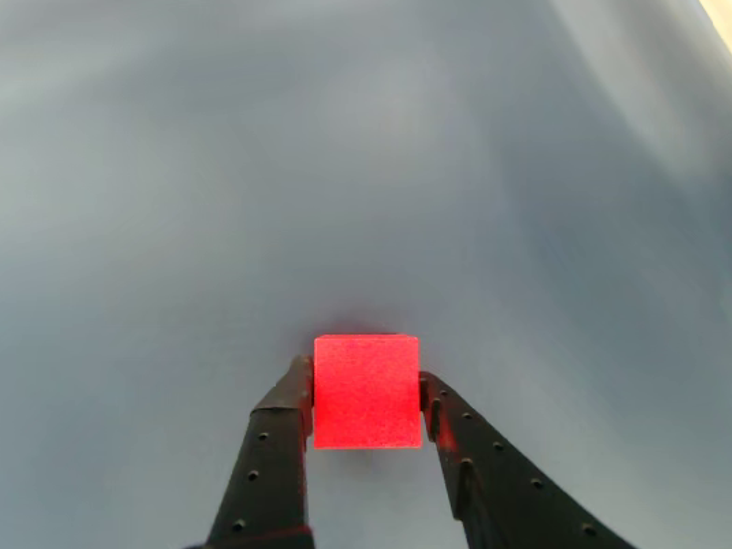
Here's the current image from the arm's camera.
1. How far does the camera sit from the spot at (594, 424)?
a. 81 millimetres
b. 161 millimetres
b.
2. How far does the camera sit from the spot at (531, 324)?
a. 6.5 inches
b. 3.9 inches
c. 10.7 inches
a.
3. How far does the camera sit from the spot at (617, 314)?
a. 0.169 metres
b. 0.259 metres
a.
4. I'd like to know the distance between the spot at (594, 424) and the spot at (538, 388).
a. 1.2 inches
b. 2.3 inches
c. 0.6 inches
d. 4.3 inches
a.
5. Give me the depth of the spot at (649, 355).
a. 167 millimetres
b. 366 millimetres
a.
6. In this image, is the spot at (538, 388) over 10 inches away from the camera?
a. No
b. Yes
a.
